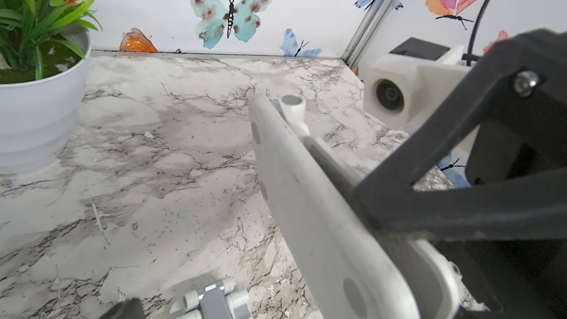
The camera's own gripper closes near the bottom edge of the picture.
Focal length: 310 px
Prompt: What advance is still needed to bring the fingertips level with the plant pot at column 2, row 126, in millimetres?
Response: The plant pot at column 2, row 126 is 149 millimetres ahead.

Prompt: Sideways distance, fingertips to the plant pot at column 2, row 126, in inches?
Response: Close to 8.3 inches left.

